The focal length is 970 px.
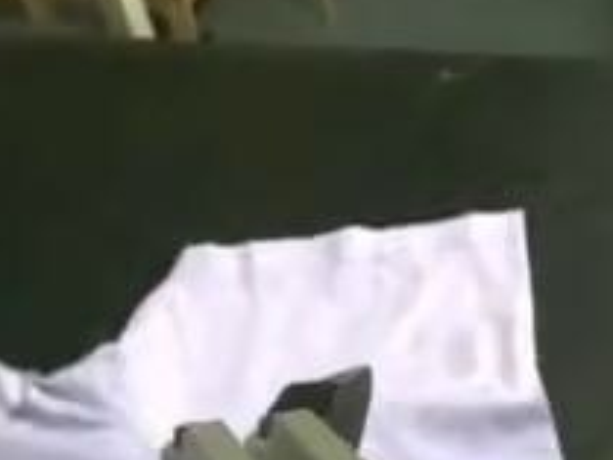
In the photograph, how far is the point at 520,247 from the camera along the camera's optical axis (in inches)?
15.87

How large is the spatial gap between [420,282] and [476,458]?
0.298ft

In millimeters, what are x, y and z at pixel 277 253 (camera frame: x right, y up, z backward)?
(-11, -10, -438)

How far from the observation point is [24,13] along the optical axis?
247.1 centimetres

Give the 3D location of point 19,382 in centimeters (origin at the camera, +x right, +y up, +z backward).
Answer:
(-10.7, -5.8, -40.7)

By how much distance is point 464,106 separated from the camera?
1.630 ft

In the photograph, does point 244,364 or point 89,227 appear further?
point 89,227

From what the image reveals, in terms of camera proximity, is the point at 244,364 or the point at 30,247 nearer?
the point at 244,364

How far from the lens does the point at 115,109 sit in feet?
1.870

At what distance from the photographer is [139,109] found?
56.5 cm

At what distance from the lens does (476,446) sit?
33.5 centimetres

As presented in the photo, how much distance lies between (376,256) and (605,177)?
4.39 inches

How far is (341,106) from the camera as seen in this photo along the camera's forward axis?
1.714 feet

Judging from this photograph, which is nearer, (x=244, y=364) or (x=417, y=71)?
(x=244, y=364)

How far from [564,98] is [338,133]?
11.8 centimetres

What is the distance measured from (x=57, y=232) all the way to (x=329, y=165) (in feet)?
0.434

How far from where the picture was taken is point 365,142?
19.35 inches

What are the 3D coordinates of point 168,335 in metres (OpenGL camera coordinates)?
(-0.052, -0.041, -0.403)

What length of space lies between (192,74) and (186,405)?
0.839 ft

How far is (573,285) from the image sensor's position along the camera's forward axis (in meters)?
0.383

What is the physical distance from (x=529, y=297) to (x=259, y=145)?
18.4 cm
